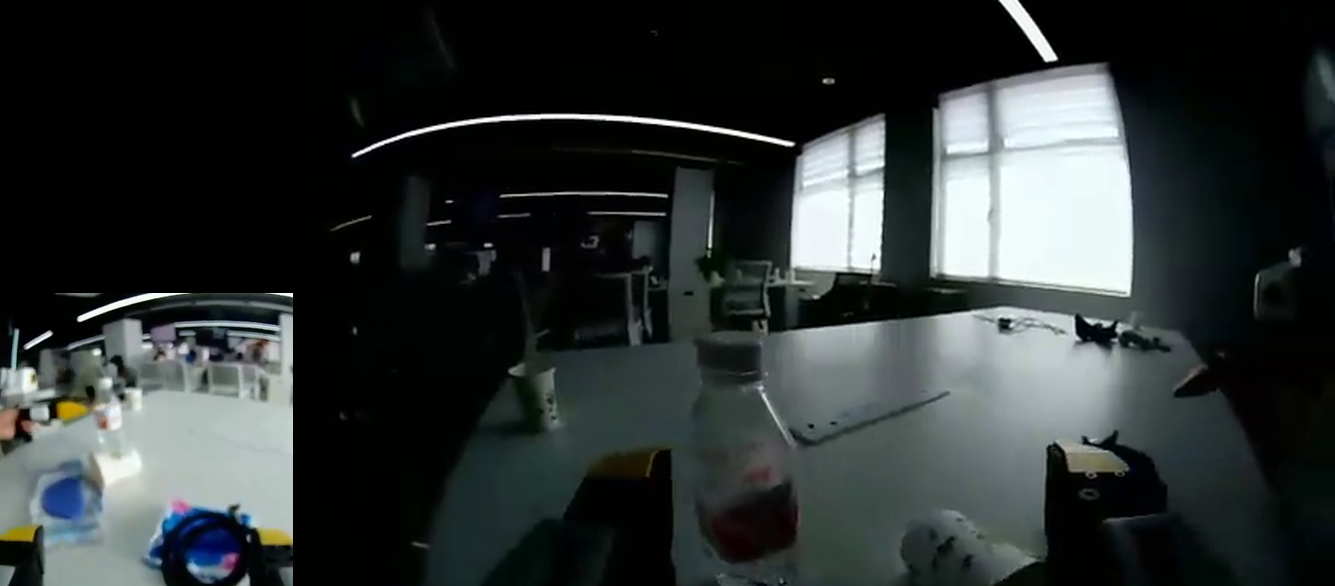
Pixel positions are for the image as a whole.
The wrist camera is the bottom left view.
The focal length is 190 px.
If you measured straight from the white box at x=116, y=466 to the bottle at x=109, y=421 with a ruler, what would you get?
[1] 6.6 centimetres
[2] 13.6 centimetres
2
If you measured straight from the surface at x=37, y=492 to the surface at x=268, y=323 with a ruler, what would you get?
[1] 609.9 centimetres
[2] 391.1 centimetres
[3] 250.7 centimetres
1
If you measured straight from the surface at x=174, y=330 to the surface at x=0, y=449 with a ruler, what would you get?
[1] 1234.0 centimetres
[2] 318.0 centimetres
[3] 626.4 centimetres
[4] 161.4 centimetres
2
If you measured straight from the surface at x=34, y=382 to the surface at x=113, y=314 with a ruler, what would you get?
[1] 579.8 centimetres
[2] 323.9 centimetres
1
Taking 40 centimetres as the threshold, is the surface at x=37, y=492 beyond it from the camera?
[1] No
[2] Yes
1
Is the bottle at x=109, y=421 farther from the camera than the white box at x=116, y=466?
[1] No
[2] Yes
2
